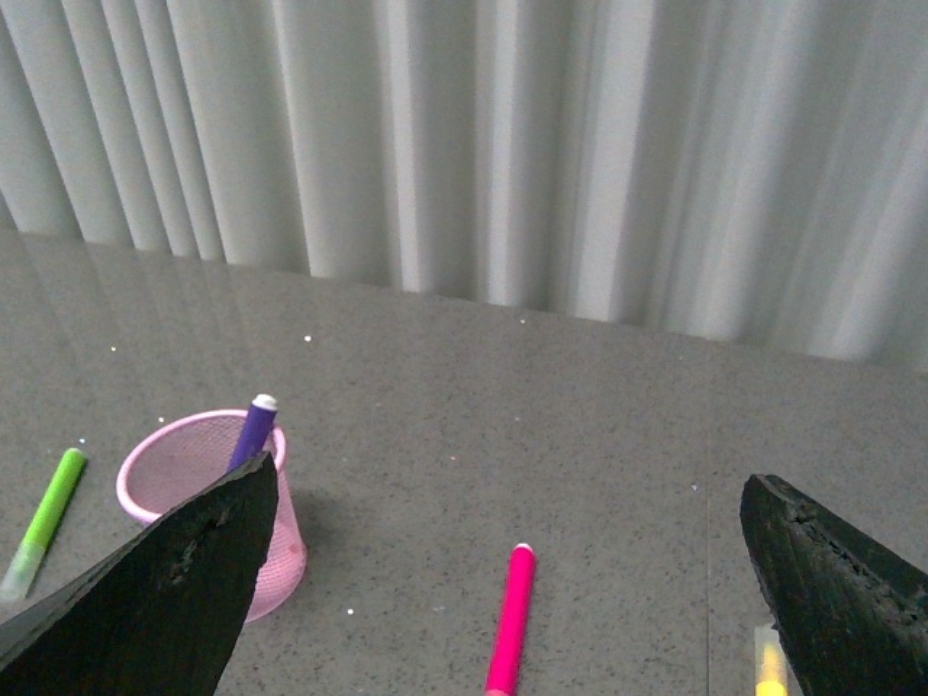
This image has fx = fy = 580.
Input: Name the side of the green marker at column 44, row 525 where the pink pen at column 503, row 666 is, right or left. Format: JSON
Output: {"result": "right"}
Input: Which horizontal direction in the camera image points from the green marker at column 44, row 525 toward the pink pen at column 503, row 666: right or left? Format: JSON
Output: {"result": "right"}
